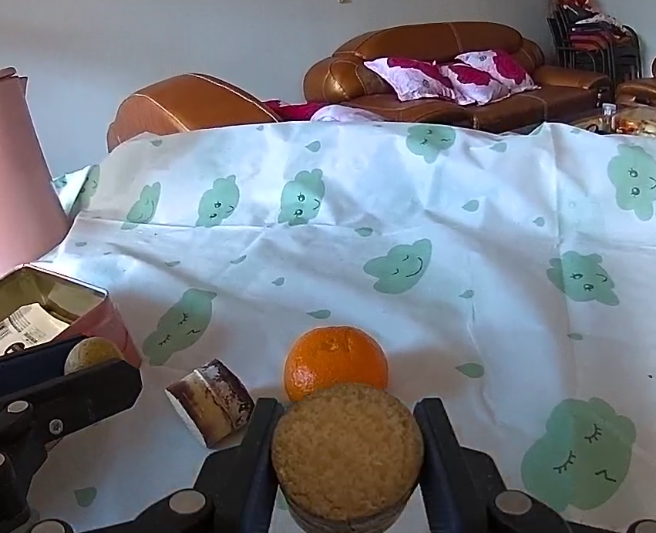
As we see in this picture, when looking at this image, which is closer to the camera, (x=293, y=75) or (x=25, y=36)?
(x=25, y=36)

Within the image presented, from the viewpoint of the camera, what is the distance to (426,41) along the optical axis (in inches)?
110.19

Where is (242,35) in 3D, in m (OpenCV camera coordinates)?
(-0.494, -1.317, 2.446)

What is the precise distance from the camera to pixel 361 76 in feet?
8.14

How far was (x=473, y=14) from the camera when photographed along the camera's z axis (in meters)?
3.23

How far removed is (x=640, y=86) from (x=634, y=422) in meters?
3.52

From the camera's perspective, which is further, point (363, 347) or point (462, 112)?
point (462, 112)

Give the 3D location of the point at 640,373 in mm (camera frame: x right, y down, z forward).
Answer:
(154, 51, 192)

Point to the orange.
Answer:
(336,372)

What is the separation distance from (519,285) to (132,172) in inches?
17.06

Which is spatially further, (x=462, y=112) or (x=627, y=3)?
(x=627, y=3)

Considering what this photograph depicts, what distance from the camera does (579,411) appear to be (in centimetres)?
17.2

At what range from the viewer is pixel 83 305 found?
0.29 metres

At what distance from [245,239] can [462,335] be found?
214 millimetres

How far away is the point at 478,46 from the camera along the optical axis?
9.697 ft

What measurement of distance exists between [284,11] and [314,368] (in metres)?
2.81

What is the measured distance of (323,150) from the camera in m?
0.43

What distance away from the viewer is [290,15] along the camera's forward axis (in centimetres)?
255.1
